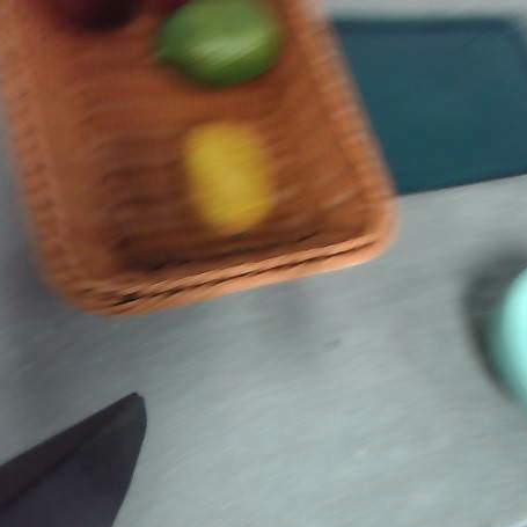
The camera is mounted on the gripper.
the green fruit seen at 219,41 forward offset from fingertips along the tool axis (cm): 25.8
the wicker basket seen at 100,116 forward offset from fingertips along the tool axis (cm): 24.9
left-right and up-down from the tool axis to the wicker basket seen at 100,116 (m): left 0.156, up 0.050
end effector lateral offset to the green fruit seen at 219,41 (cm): left 7.8
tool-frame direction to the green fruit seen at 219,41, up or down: up
